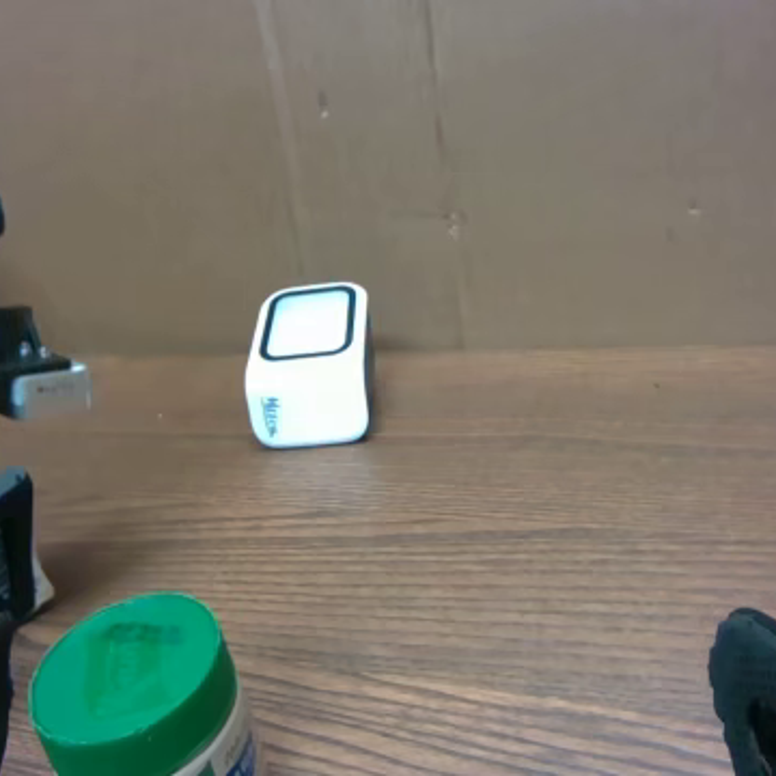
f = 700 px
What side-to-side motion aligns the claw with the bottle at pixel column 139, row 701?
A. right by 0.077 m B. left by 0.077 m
B
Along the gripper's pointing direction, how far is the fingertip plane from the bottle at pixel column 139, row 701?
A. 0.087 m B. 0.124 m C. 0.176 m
A
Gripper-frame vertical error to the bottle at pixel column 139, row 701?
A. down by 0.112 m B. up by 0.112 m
A
